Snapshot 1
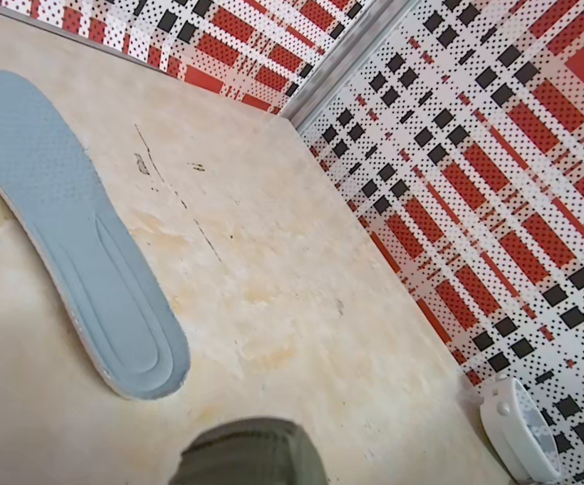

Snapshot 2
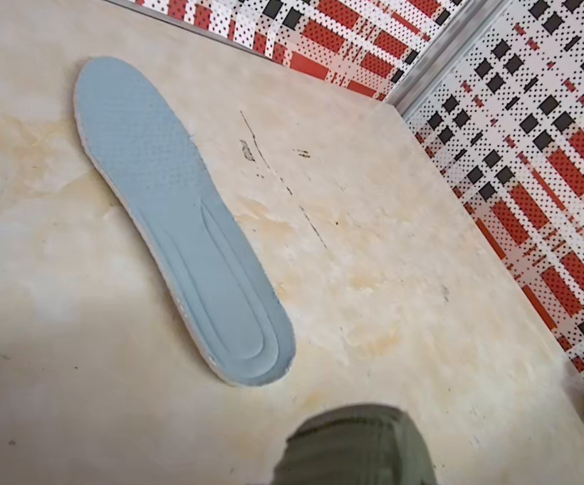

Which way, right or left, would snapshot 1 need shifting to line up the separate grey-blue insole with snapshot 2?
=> Right
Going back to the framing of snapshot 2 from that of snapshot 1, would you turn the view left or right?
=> Left
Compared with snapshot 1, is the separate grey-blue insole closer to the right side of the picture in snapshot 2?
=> Yes
